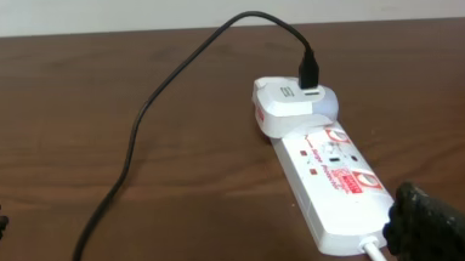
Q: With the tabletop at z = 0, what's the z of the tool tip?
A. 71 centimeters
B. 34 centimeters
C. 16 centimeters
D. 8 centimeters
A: C
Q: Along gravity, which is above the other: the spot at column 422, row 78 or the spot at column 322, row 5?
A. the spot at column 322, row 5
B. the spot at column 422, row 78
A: A
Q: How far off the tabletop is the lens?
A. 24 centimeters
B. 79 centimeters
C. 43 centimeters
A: A
